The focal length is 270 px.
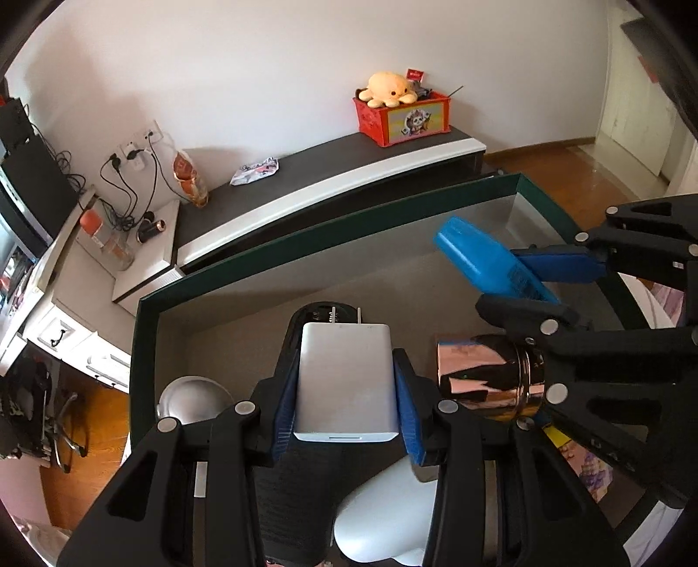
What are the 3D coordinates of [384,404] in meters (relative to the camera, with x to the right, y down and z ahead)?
(0.015, 0.042, 0.089)

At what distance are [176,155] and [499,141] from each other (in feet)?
5.615

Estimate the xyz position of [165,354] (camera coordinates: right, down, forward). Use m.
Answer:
(-0.117, 0.044, 0.145)

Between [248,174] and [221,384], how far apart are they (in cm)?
92.6

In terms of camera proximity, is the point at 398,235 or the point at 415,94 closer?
the point at 398,235

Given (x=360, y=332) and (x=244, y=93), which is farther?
(x=244, y=93)

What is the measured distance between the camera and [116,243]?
2.167 feet

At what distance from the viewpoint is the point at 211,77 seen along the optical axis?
0.619 meters

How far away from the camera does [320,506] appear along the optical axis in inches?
3.31

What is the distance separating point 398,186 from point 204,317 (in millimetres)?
821

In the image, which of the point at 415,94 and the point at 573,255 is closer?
the point at 573,255

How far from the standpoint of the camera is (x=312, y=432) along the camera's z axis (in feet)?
0.273

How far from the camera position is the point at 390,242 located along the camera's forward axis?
165 millimetres

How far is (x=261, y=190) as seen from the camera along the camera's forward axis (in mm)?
844

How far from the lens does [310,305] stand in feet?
0.531

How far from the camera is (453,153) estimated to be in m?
0.811

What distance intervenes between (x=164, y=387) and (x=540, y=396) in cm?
20.0

